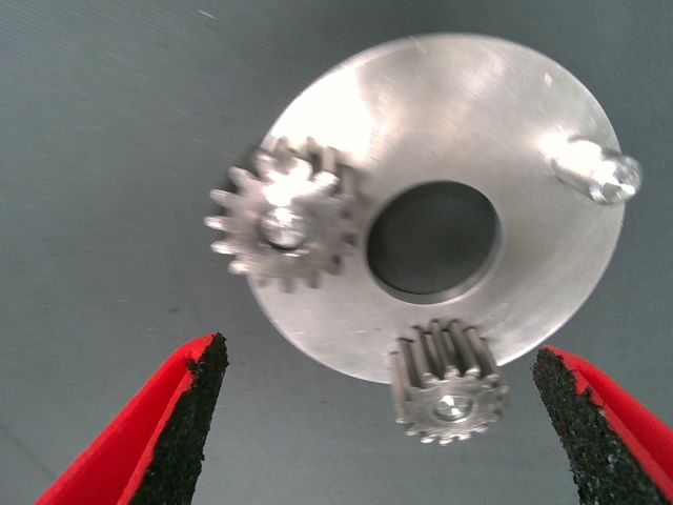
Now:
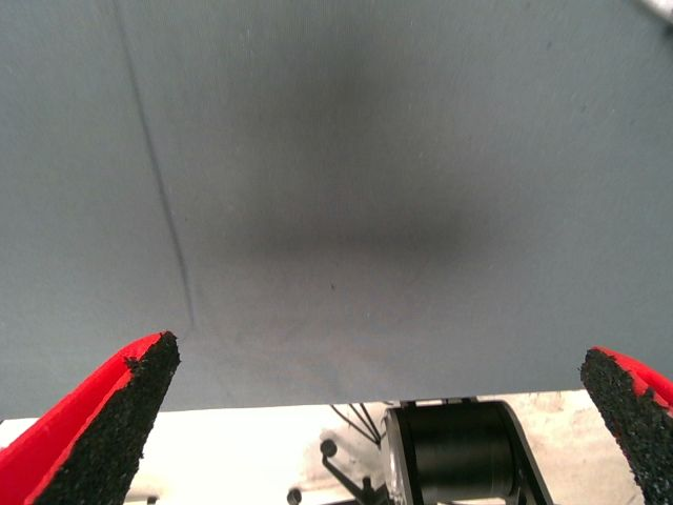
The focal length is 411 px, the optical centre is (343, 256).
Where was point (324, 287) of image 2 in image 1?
out of view
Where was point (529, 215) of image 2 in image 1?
[373, 481]
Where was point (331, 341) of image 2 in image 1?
out of view
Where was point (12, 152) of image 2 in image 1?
out of view
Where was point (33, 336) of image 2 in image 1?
out of view
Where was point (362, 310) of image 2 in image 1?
out of view
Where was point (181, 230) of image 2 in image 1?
out of view
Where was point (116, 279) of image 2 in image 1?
out of view
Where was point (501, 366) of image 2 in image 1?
out of view
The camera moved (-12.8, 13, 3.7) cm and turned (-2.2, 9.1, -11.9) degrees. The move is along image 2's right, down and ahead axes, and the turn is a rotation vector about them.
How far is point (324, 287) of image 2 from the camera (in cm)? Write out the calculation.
Match in image 1: out of view, so can't triangulate
Estimated depth ≈ 19.8 cm
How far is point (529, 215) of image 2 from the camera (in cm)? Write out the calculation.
Match in image 1: (373, 481)
Lens distortion: small
With the camera's turn undone = (373, 481) rotated by (2.2, -9.1, 11.9) degrees = (263, 458)
Disparity in x = 263 - 529 = -266 px
Pixels from centre = 263 - 343 = -80 px
Depth = (focal length × move right - pixels from centre × move ahead) / disparity = (411 × (-12.8) - (-80) × 3.7) / (-266) = (-5260.8 - (-296)) / (-266) = -4964.8 / (-266) = 18.7 cm
